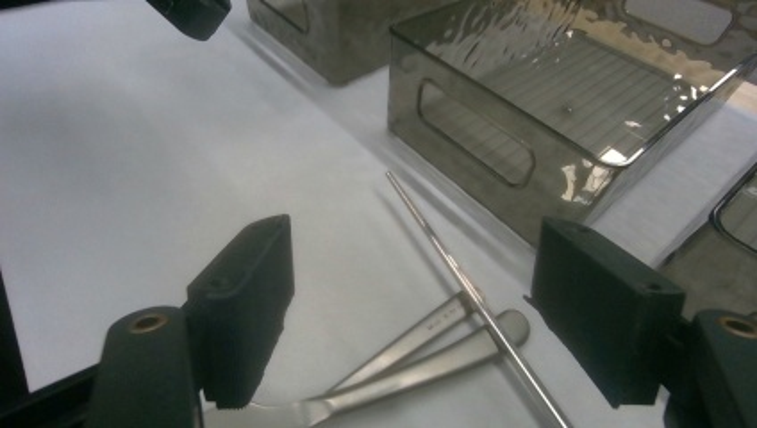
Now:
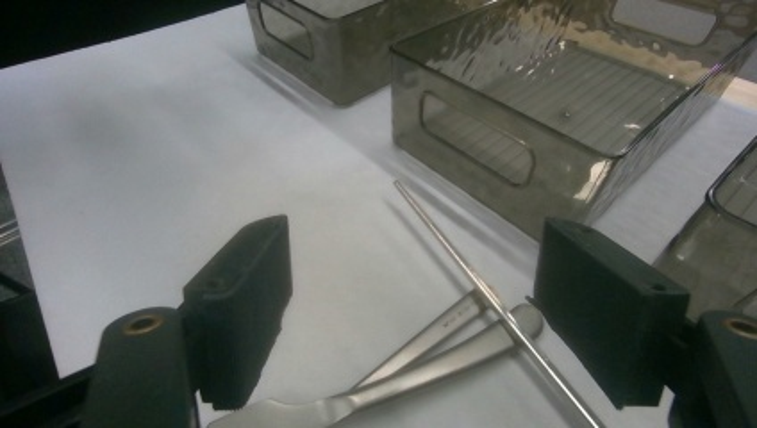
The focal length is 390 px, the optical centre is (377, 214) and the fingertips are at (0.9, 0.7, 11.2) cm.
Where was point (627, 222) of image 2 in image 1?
[622, 227]
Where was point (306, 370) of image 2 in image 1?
[284, 368]
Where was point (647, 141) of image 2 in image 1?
[652, 150]
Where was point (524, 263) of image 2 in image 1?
[514, 265]
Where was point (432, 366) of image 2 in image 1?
[414, 370]
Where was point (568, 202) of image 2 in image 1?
[566, 205]
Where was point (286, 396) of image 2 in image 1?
[264, 398]
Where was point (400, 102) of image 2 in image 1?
[398, 86]
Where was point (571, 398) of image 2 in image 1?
[550, 408]
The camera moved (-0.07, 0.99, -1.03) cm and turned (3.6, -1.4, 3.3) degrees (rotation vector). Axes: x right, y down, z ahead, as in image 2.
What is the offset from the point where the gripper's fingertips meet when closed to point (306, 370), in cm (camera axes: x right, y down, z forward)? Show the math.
Same point in image 1: (284, 368)
Lens distortion: small
With the camera's turn undone = (284, 368) rotated by (-3.6, 1.4, -3.3) degrees = (301, 401)
Shift in y = 401 - 370 = 31 px
Pixels from centre = 401 - 214 = 187 px
Depth = (focal length * move down - pixels from centre * move ahead) / shift = (390 * 0.99 - 187 * (-1.03)) / 31 = (386.1 - (-192.61)) / 31 = 578.71 / 31 = 18.7 cm
Right of the camera = (x - centre x) * depth / focal length = (306 - 377) * 18.7 / 390 = -3.4 cm
Down from the camera = (y - centre y) * depth / focal length = (370 - 214) * 18.7 / 390 = 7.5 cm
Offset = (right, down, depth) - fingertips = (-3.4, 7.5, 18.7) - (0.9, 0.7, 11.2) = (-4.3, 6.8, 7.5) cm
Between the fingers? no
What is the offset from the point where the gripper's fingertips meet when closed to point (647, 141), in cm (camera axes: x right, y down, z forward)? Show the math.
Same point in image 1: (652, 150)
Lens distortion: small
With the camera's turn undone = (652, 150) rotated by (-3.6, 1.4, -3.3) degrees = (660, 158)
Shift in y = 158 - 141 = 17 px
Pixels from centre = 158 - 214 = -56 px
Depth = (focal length * move down - pixels from centre * move ahead) / shift = (390 * 0.99 - (-56) * (-1.03)) / 17 = (386.1 - 57.68) / 17 = 328.42 / 17 = 19.3 cm
Right of the camera = (x - centre x) * depth / focal length = (647 - 377) * 19.3 / 390 = 13.4 cm
Down from the camera = (y - centre y) * depth / focal length = (141 - 214) * 19.3 / 390 = -3.6 cm
Offset = (right, down, depth) - fingertips = (13.4, -3.6, 19.3) - (0.9, 0.7, 11.2) = (12.5, -4.3, 8.1) cm
Between the fingers? no
